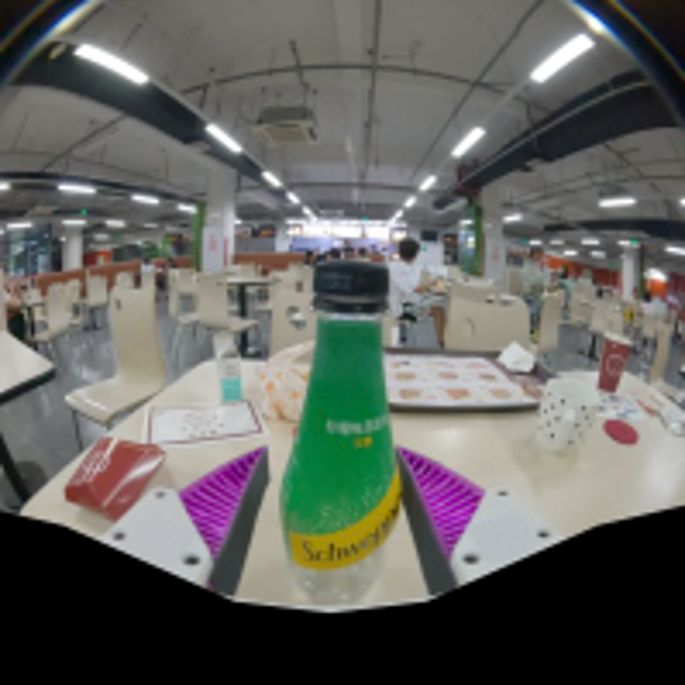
depth excess of the spot at pixel (177, 428) over the table located at (549, 507):
0.13 meters.
d_depth(the spot at pixel (135, 273), the spot at pixel (404, 256)):
3.11 meters.
estimated depth of the spot at pixel (376, 146):
4.99 meters.
sensor-to-spot at pixel (225, 108) distance:
3.31 meters.
distance camera to the spot at pixel (163, 166):
4.72 meters.
